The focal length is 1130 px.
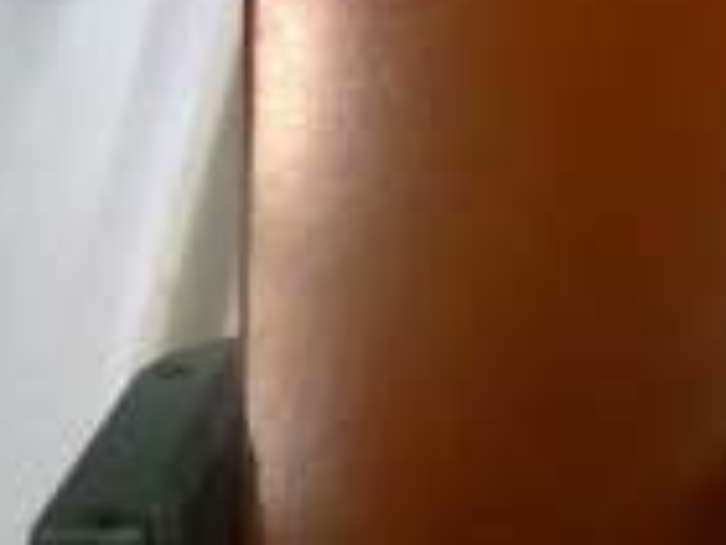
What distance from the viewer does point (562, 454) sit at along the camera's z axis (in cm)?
8.7

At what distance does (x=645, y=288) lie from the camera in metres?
0.091

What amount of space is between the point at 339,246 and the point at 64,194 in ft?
0.631

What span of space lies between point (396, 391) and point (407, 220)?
0.046 feet

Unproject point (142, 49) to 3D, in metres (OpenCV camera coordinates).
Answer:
(-0.054, -0.054, 0.285)

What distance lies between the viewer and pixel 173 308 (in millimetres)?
264

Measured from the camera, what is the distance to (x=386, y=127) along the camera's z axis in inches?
3.71

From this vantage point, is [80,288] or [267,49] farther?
[80,288]

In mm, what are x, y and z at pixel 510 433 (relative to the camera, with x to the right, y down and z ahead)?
(12, 13, 87)

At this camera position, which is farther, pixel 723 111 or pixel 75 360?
pixel 75 360

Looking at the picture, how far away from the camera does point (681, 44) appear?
3.83 inches

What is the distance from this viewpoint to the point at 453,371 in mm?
89

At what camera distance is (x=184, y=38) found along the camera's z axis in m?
0.287

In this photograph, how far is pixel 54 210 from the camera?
269mm

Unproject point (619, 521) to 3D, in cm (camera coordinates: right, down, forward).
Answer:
(2.0, 1.9, 8.6)

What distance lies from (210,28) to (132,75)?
2.3 cm

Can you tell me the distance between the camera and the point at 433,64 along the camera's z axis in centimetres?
9.6

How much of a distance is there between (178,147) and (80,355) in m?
0.056

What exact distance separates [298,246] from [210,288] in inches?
6.95
